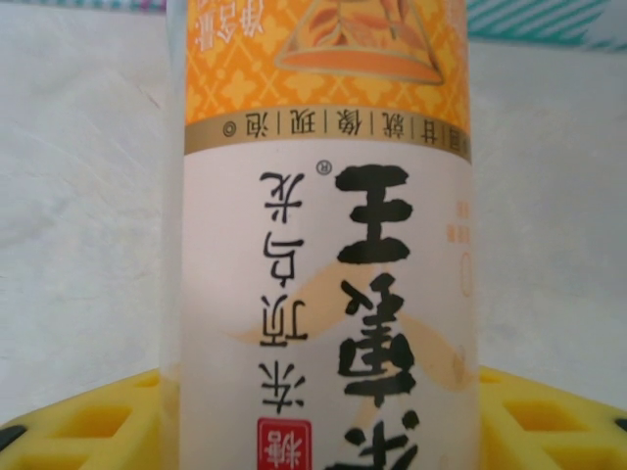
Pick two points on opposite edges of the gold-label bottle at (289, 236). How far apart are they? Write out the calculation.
True span ≈ 4.8 cm
Edges: (183, 239), (472, 231)
Apparent span = √((472 − 183)² + (239 − 231)²) = 289 px
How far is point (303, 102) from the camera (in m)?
0.057
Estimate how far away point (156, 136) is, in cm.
19.7
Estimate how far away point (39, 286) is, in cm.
18.2
